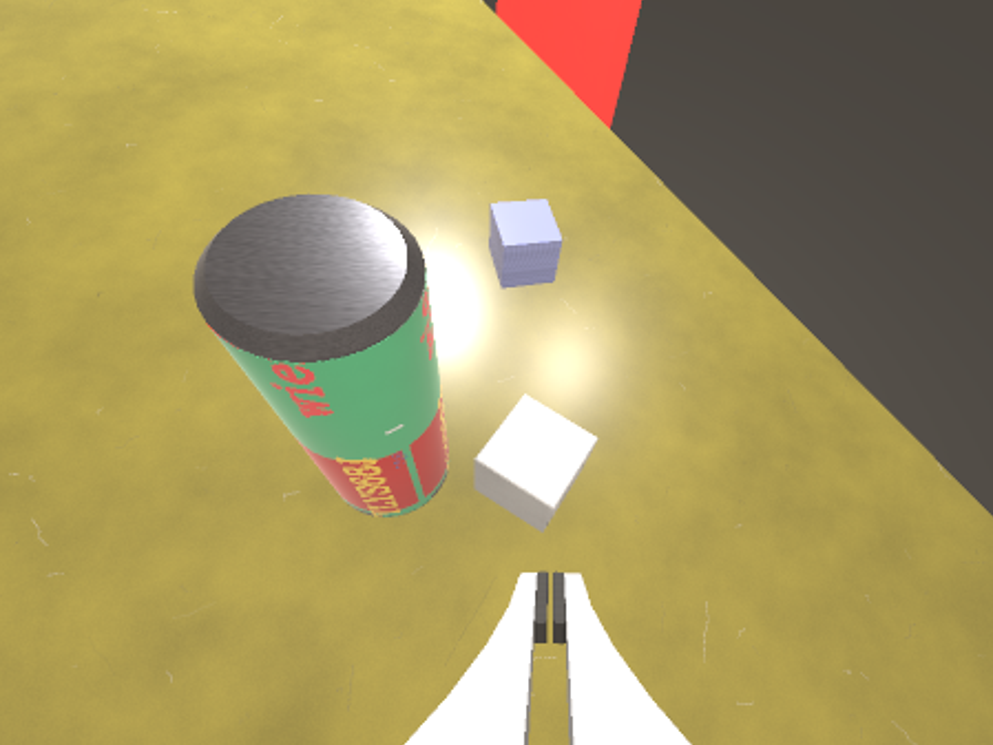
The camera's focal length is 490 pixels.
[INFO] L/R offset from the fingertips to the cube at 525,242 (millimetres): left: 15
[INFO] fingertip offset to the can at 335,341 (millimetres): left: 48, then up: 47, then forward: 20
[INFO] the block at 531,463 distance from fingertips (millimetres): 106
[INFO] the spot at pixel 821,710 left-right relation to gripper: right
